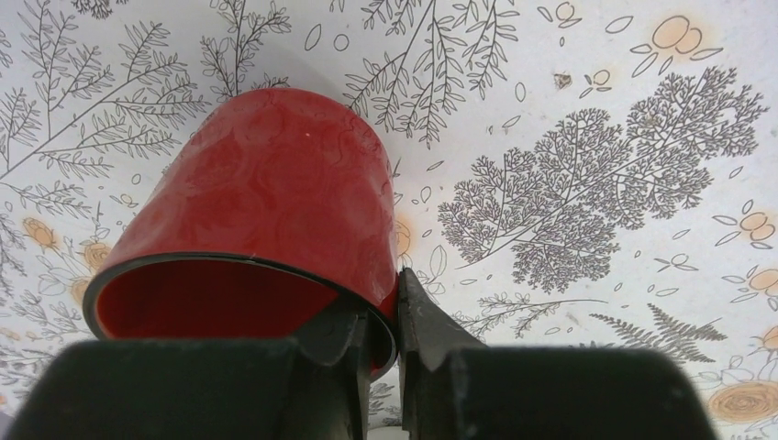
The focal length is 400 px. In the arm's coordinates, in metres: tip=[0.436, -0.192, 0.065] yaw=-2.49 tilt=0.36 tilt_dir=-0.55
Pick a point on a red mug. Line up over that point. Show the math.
Red mug: pixel (265, 202)
Going straight down, the gripper lands at: (400, 210)
Gap right in the picture ≈ -0.025 m
Gap up in the picture ≈ 0.046 m
Picture right, in the arm's axes = (cos(yaw), sin(yaw)) = (cos(-2.49), sin(-2.49)) = (-0.795, -0.606)
Picture up, in the arm's axes = (-sin(yaw), cos(yaw)) = (0.606, -0.795)
Move = gap right × picture right + gap up × picture up = -0.025 × (-0.795, -0.606) + 0.046 × (0.606, -0.795) = (0.048, -0.021) m
Goal = tip + move = (0.436, -0.192) + (0.048, -0.021) = (0.484, -0.213) m
Distance to move = √(0.048² + (-0.021)²) = 0.052 m
Lined up already (within 0.02 m)? 0.052 ≥ 0.02, so no
